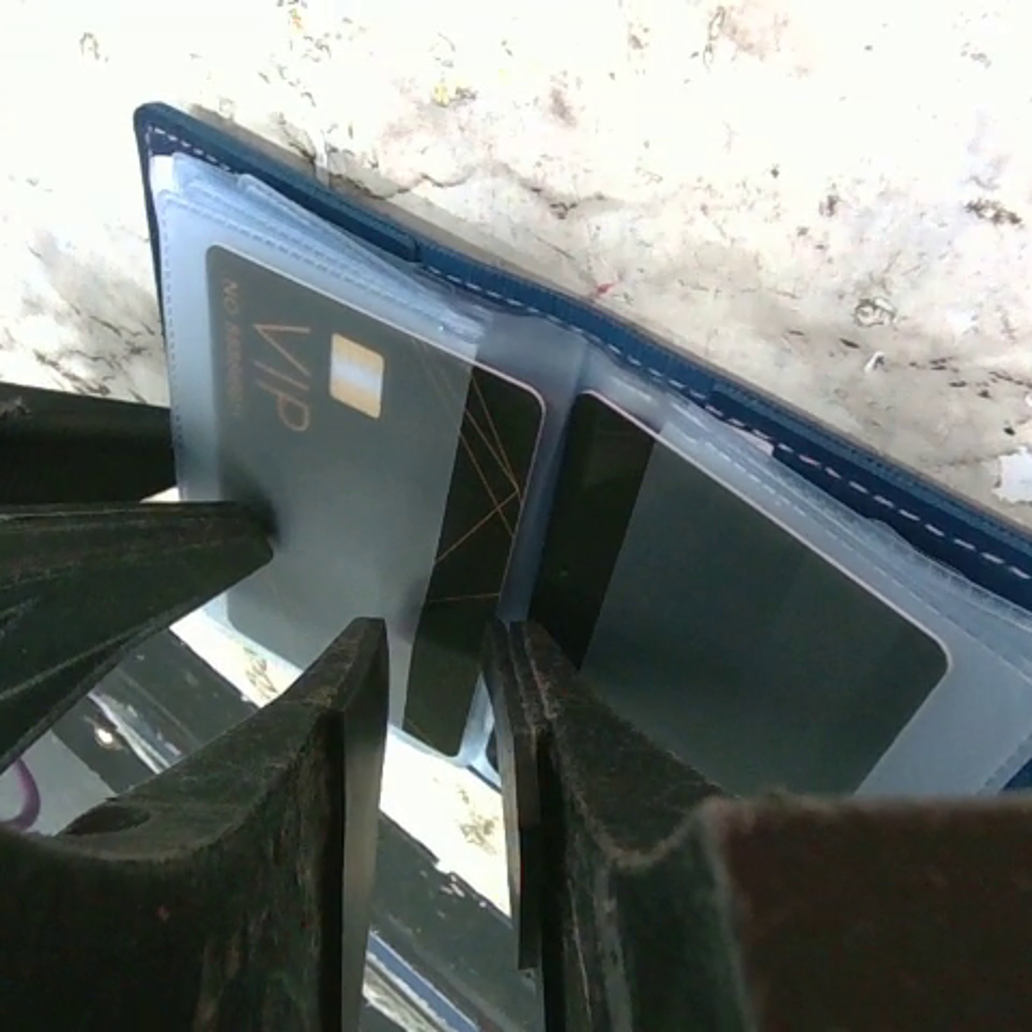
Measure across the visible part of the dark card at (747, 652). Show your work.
True size ≈ 5.0 cm
Edge pixels: (554, 516), (884, 749)
Apparent size = √((884 − 554)² + (749 − 516)²) = 404 px
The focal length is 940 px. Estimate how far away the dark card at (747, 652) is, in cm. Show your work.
Distance = focal length × true size ÷ apparent size = 940 × 5.0 ÷ 404 = 11.6 cm
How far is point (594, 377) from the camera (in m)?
0.12
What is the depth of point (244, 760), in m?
0.09
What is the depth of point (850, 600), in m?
0.10
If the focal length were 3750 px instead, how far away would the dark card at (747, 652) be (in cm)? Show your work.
Distance = focal length × true size ÷ apparent size = 3750 × 5.0 ÷ 404 = 46.4 cm
